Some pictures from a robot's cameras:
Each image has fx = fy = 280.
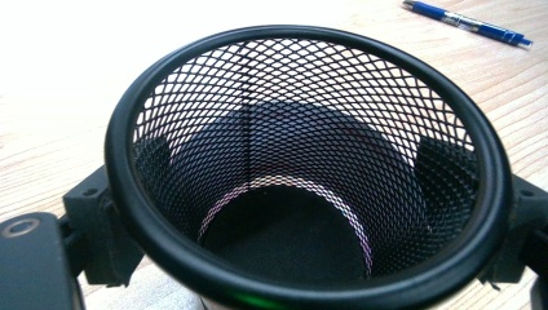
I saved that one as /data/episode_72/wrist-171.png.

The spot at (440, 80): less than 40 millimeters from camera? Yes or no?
No.
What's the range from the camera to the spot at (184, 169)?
108 millimeters.
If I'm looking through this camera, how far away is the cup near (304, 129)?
129 millimeters.
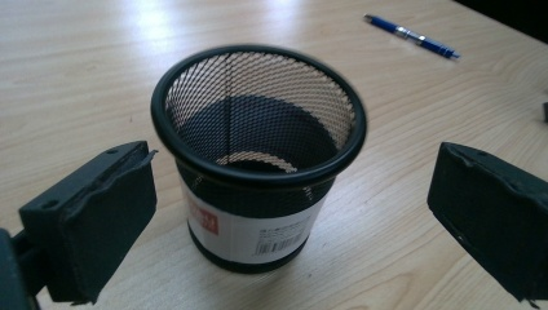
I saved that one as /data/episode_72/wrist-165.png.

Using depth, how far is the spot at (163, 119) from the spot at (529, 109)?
402 millimeters.
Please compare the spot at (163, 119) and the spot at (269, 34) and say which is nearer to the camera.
The spot at (163, 119).
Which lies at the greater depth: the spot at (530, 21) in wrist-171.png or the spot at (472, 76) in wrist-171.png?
The spot at (530, 21) in wrist-171.png.
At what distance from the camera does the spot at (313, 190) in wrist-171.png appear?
151 millimeters.
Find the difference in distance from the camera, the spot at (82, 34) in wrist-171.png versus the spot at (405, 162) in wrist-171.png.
177 millimeters.
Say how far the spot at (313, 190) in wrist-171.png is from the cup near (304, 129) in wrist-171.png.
38 millimeters.
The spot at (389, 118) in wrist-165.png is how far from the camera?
280 millimeters.
